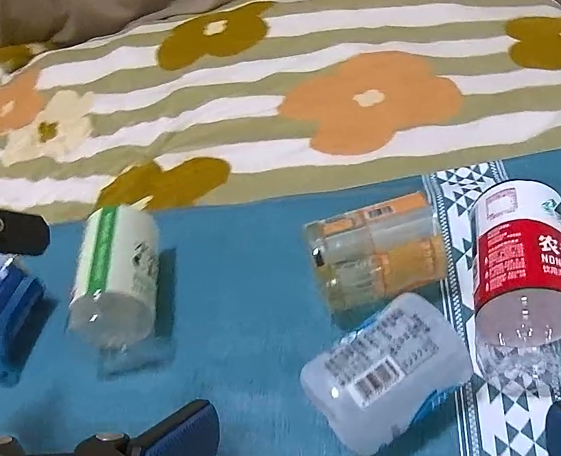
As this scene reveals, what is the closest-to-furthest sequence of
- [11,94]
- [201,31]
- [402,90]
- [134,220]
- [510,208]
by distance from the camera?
[510,208] → [134,220] → [402,90] → [201,31] → [11,94]

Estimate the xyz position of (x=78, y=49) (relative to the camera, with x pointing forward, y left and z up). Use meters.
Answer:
(1.198, 0.534, 0.464)

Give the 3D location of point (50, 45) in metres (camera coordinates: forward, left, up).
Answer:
(1.457, 0.756, 0.592)

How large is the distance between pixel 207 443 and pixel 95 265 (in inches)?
9.15

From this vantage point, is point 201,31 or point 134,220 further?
point 201,31

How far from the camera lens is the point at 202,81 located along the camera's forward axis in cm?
95.0

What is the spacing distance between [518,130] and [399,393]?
55.0 centimetres

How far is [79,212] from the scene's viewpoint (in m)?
0.789

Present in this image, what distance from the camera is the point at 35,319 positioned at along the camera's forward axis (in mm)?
393

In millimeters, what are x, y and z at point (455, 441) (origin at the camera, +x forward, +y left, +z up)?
(250, -94, -116)

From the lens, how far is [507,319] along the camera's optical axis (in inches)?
9.57

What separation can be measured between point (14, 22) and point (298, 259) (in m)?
1.498

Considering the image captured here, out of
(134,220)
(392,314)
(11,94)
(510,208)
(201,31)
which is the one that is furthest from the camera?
(11,94)

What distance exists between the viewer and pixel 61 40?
145.4 cm

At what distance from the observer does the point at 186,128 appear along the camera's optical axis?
0.859m

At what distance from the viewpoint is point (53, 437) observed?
12.41 inches

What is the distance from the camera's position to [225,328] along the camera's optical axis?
1.123ft

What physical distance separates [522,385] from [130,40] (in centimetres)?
115.9

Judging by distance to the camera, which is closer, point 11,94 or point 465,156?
point 465,156

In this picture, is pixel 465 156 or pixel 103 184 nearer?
pixel 465 156

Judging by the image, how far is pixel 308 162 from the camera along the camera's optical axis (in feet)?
2.372

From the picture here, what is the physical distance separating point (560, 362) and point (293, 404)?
0.157 meters

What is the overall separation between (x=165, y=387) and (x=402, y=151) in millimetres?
494
